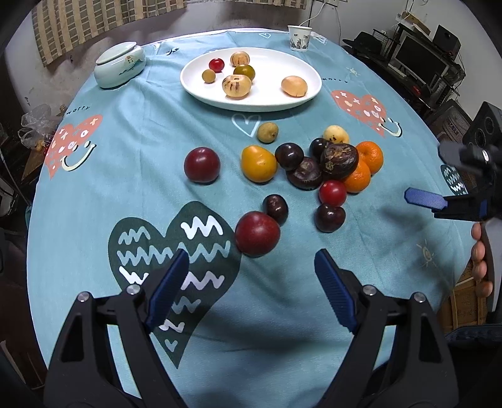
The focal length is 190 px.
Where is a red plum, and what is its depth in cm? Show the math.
Pixel: (257, 234)
Edges: (237, 222), (275, 246)
Span in pixels = √((275 − 237)² + (246 − 222)²) = 45 px
Physical span ≈ 3.7 cm
Distance from the camera = focal length × physical span ÷ span in pixels = 190 × 3.7 ÷ 45 = 15.6 cm
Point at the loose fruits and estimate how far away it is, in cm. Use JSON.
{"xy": [314, 169], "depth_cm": 20.7}
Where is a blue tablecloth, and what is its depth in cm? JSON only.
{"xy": [141, 141], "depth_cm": 22.8}
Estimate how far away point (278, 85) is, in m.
0.31
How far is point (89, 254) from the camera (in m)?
0.15
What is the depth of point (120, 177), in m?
0.20
